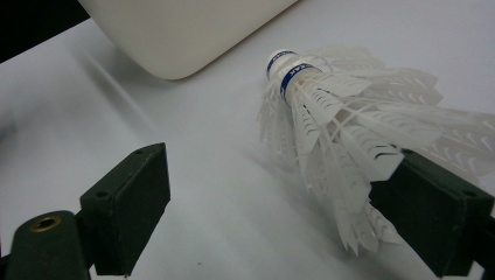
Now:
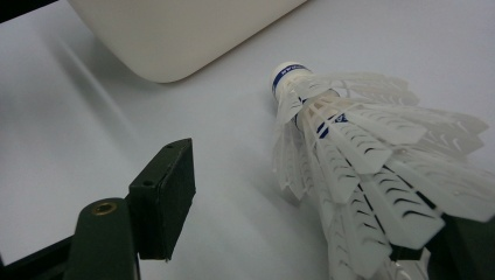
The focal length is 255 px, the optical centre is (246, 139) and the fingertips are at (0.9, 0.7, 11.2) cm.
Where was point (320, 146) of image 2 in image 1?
[298, 113]
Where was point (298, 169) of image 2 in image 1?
[291, 141]
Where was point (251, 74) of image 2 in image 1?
[251, 65]
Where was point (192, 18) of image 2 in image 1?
[195, 18]
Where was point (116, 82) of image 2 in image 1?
[135, 83]
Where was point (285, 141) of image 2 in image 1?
[278, 118]
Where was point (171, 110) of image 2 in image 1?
[181, 103]
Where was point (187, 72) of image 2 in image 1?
[195, 68]
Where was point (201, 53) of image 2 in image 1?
[206, 50]
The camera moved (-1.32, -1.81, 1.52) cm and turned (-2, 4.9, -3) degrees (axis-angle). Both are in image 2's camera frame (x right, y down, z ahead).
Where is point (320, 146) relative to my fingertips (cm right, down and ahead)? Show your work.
Same point in image 1: (298, 113)
Lens distortion: small
With the camera's turn undone = (298, 113) rotated by (2, -4.9, 3) degrees = (277, 107)
Parallax in x = 277 − 320 = -43 px
Pixels from centre = 277 − 246 = 31 px
Depth = (focal length × move right − pixels from centre × move ahead) / parallax = (255 × (-1.32) − 31 × 1.52) / (-43) = (-336.6 − 47.12) / (-43) = -383.72 / (-43) = 8.9 cm
Right of the camera = (x − centre x) × depth / focal length = (320 − 246) × 8.9 / 255 = 2.6 cm
Down from the camera = (y − centre y) × depth / focal length = (146 − 139) × 8.9 / 255 = 0.2 cm
Offset = (right, down, depth) − fingertips = (2.6, 0.2, 8.9) − (0.9, 0.7, 11.2) = (1.7, -0.5, -2.3) cm
Would closing now pinch that exact spot? maybe
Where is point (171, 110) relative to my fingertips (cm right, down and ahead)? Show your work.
Same point in image 1: (181, 103)
Lens distortion: small
With the camera's turn undone = (181, 103) rotated by (2, -4.9, 3) degrees = (159, 89)
Parallax in y = 89 − 110 = -21 px
Pixels from centre = 89 − 139 = -50 px
Depth = (focal length × move down − pixels from centre × move ahead) / parallax = (255 × (-1.81) − (-50) × 1.52) / (-21) = (-461.55 − (-76)) / (-21) = -385.55 / (-21) = 18.4 cm
Right of the camera = (x − centre x) × depth / focal length = (171 − 246) × 18.4 / 255 = -5.4 cm
Down from the camera = (y − centre y) × depth / focal length = (110 − 139) × 18.4 / 255 = -2.1 cm
Offset = (right, down, depth) − fingertips = (-5.4, -2.1, 18.4) − (0.9, 0.7, 11.2) = (-6.3, -2.8, 7.2) cm
Would closing now pinch that exact spot? no
